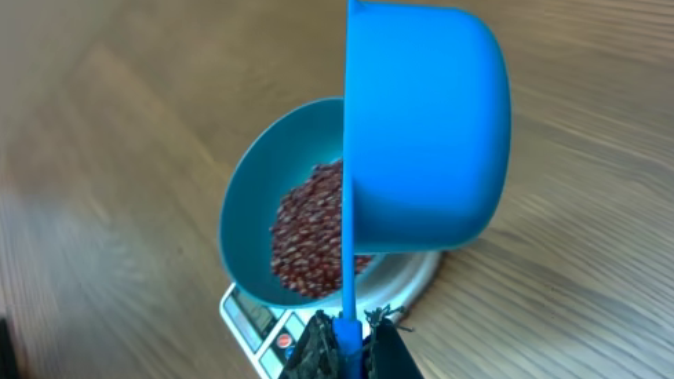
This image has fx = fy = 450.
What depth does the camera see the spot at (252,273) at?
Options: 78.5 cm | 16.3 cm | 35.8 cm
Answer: 35.8 cm
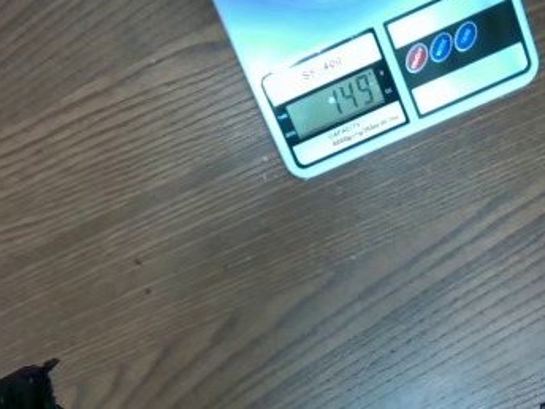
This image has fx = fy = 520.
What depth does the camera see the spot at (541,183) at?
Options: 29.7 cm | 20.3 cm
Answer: 29.7 cm
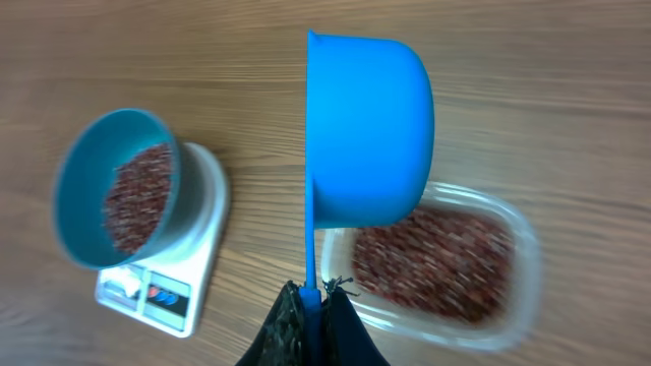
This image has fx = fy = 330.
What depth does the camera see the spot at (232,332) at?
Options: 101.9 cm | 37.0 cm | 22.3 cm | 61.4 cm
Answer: 37.0 cm
